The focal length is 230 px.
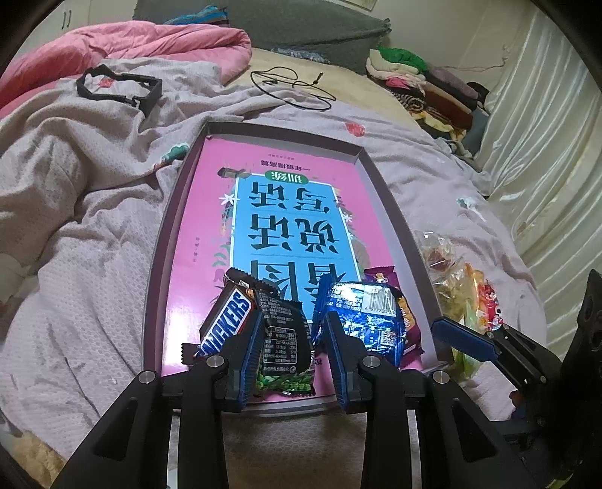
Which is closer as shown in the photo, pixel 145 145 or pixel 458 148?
pixel 145 145

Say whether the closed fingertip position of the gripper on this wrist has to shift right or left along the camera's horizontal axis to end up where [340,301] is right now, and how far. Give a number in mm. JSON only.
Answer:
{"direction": "right", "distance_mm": 31}

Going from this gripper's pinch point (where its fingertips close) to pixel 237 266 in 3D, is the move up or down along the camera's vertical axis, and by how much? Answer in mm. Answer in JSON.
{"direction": "up", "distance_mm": 28}

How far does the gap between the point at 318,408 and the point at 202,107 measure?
16.40 inches

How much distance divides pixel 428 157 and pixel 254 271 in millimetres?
526

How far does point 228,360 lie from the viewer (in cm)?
7.8

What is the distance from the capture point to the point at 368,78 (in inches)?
55.79

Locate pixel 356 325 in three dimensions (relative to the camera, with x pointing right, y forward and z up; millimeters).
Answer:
(41, 148, -46)

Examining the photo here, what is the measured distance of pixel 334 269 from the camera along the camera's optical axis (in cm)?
20.5

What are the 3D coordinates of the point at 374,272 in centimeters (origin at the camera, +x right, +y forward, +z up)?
(6.9, 19.6, -1.3)

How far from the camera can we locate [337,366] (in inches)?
3.17

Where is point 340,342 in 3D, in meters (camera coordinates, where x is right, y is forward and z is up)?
(0.019, 0.092, -0.036)

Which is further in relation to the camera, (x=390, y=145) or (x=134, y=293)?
(x=390, y=145)

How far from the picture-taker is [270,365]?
0.377 feet

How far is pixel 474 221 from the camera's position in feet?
1.117

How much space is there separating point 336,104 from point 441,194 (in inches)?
15.08

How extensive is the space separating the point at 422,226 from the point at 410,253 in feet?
0.316

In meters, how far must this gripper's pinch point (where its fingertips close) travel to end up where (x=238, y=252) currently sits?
0.084

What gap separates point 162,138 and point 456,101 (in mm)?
1986

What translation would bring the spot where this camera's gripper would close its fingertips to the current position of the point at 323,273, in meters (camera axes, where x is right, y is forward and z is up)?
(0.023, 0.066, 0.021)

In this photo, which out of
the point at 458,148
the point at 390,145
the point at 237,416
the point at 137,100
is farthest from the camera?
the point at 458,148

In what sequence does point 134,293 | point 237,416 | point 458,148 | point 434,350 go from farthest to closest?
point 458,148
point 434,350
point 134,293
point 237,416

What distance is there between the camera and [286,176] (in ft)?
0.853

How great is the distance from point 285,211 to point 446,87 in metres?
1.928

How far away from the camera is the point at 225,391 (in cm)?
6.6

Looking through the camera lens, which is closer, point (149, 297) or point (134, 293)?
point (149, 297)

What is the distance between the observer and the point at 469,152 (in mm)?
1241
